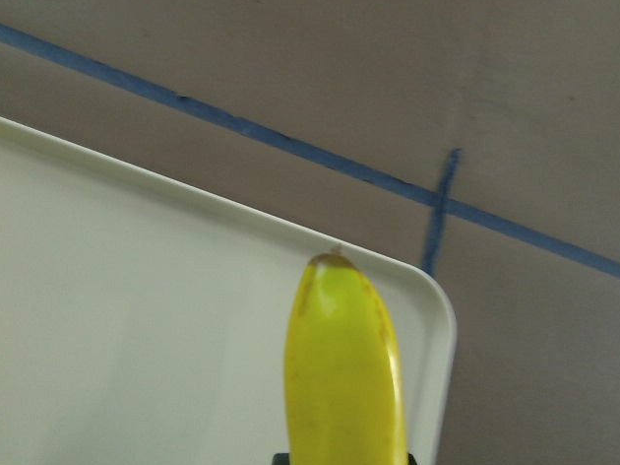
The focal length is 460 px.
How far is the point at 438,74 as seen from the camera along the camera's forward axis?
11.97 inches

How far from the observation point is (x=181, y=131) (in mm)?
260

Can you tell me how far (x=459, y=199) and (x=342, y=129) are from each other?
0.086 metres

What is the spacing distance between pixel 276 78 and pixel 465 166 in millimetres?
132

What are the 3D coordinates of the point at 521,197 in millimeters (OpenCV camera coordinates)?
(139, -23, 301)

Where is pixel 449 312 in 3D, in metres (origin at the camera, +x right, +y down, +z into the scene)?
(0.080, 0.046, 0.264)

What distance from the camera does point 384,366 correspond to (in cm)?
13.2

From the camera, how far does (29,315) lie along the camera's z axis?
225 millimetres

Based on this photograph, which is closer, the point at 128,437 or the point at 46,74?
the point at 128,437

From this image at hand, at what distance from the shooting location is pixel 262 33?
282mm

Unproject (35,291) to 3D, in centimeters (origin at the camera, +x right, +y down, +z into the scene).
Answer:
(-13.6, 2.9, 22.7)

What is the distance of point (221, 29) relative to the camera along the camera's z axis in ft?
0.907

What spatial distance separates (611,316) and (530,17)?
217 mm

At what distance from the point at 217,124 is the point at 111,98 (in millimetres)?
59

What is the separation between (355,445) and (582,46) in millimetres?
345

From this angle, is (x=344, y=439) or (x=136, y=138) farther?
(x=136, y=138)

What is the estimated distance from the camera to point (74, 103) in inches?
9.82

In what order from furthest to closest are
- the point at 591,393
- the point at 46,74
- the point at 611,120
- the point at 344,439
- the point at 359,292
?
the point at 611,120
the point at 591,393
the point at 46,74
the point at 359,292
the point at 344,439

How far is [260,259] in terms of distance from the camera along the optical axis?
0.833 ft

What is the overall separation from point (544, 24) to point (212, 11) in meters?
0.237

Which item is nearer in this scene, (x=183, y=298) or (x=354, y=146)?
(x=183, y=298)

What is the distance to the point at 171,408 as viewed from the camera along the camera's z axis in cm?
23.1

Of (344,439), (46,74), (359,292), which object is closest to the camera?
(344,439)
